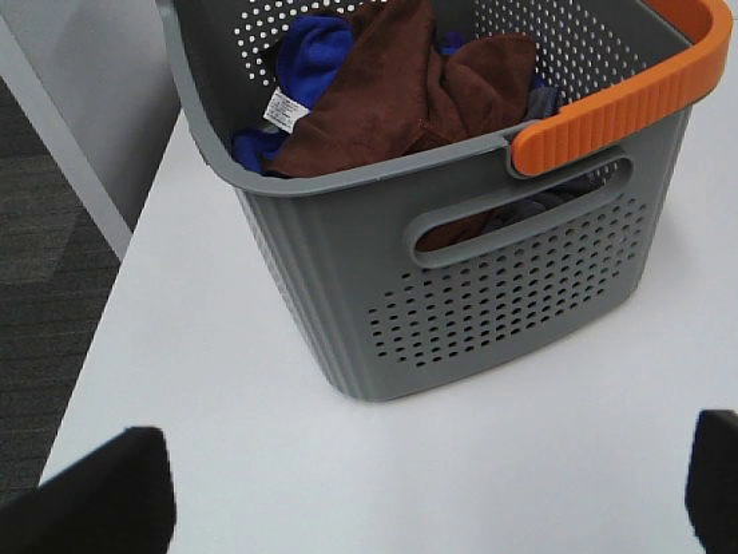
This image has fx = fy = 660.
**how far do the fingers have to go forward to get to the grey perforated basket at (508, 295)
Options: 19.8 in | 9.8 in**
9.8 in

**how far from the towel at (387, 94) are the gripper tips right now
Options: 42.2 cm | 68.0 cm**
42.2 cm

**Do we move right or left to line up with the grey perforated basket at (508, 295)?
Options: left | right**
right

